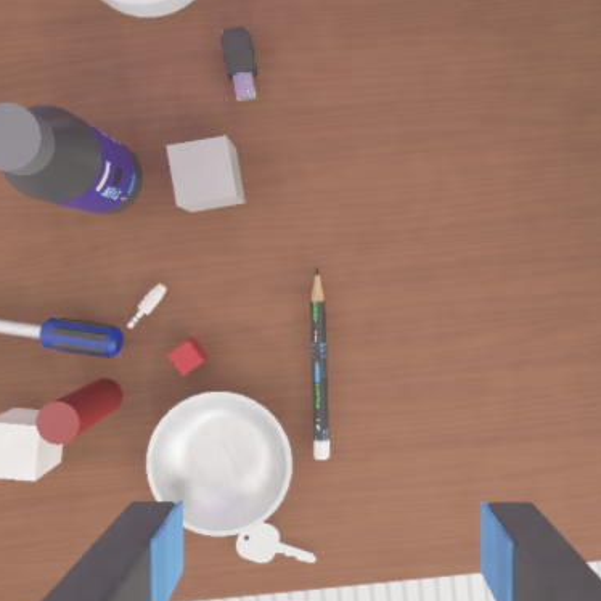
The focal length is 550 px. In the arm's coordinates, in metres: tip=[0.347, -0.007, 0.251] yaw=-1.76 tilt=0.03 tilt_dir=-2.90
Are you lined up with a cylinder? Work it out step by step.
Cylinder: at (77, 410)
Spot straight below the gripper: (327, 382)
Error right in the image ≈ -0.135 m
Error up in the image ≈ -0.001 m
Image right, in the arm's axes = (cos(yaw), sin(yaw)) = (cos(-1.76), sin(-1.76)) = (-0.188, -0.982)
Image up, in the arm's axes = (-sin(yaw), cos(yaw)) = (0.982, -0.188)
Move = error right × image right + error up × image up = -0.135 × (-0.188, -0.982) + (-0.001) × (0.982, -0.188) = (0.024, 0.133) m
New position = tip + move = (0.347, -0.007) + (0.024, 0.133) = (0.371, 0.126) m
Length of the move = √(0.024² + 0.133²) = 0.135 m
Lined up (within 0.02 m)? 0.135 ≥ 0.02, so no
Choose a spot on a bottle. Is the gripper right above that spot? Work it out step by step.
Bottle: at (58, 158)
Spot straight below the gripper: (327, 382)
Error right in the image ≈ -0.128 m
Error up in the image ≈ 0.127 m
Image right, in the arm's axes = (cos(yaw), sin(yaw)) = (cos(-1.76), sin(-1.76)) = (-0.188, -0.982)
Image up, in the arm's axes = (-sin(yaw), cos(yaw)) = (0.982, -0.188)
Move = error right × image right + error up × image up = -0.128 × (-0.188, -0.982) + 0.127 × (0.982, -0.188) = (0.149, 0.102) m
New position = tip + move = (0.347, -0.007) + (0.149, 0.102) = (0.496, 0.095) m
Length of the move = √(0.149² + 0.102²) = 0.181 m
Lined up (within 0.02 m)? 0.181 ≥ 0.02, so no
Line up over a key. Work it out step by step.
Key: at (269, 545)
Spot straight below the gripper: (327, 382)
Error right in the image ≈ -0.038 m
Error up in the image ≈ -0.105 m
Image right, in the arm's axes = (cos(yaw), sin(yaw)) = (cos(-1.76), sin(-1.76)) = (-0.188, -0.982)
Image up, in the arm's axes = (-sin(yaw), cos(yaw)) = (0.982, -0.188)
Move = error right × image right + error up × image up = -0.038 × (-0.188, -0.982) + (-0.105) × (0.982, -0.188) = (-0.096, 0.057) m
New position = tip + move = (0.347, -0.007) + (-0.096, 0.057) = (0.251, 0.050) m
Length of the move = √((-0.096)² + 0.057²) = 0.112 m
Lined up before moving (within 0.02 m)? 0.112 ≥ 0.02, so no
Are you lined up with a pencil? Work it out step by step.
Pencil: at (318, 370)
Spot straight below the gripper: (327, 382)
Error right in the image ≈ -0.006 m
Error up in the image ≈ 0.010 m
Image right, in the arm's axes = (cos(yaw), sin(yaw)) = (cos(-1.76), sin(-1.76)) = (-0.188, -0.982)
Image up, in the arm's axes = (-sin(yaw), cos(yaw)) = (0.982, -0.188)
Move = error right × image right + error up × image up = -0.006 × (-0.188, -0.982) + 0.010 × (0.982, -0.188) = (0.011, 0.004) m
New position = tip + move = (0.347, -0.007) + (0.011, 0.004) = (0.358, -0.003) m
Length of the move = √(0.011² + 0.004²) = 0.012 m
Lined up (within 0.02 m)? 0.012 < 0.02, so yes
